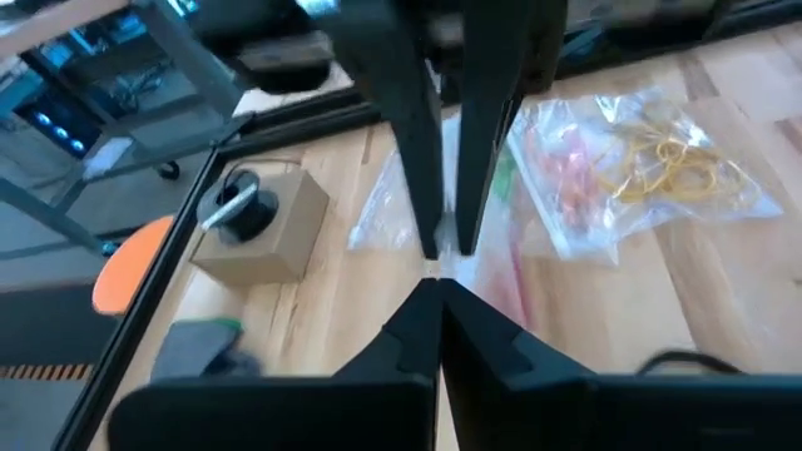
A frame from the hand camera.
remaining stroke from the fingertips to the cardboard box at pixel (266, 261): 24.5cm
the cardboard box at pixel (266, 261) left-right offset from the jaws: 13.8cm left
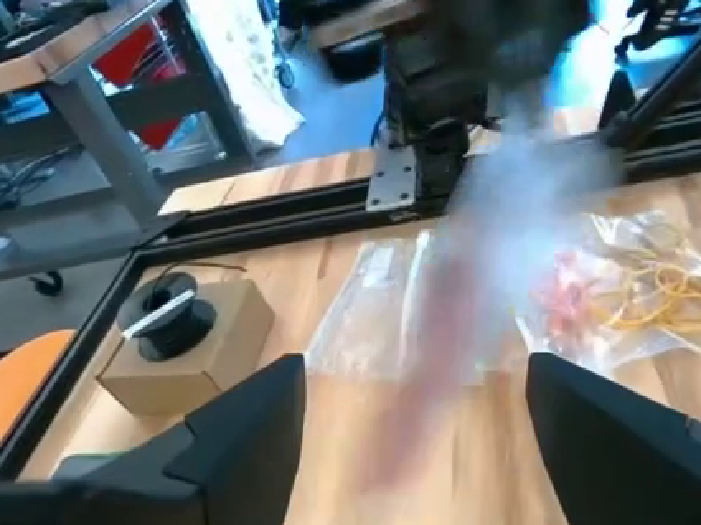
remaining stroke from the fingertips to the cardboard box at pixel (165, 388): 26.5cm
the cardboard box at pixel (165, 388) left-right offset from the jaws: 17.2cm left
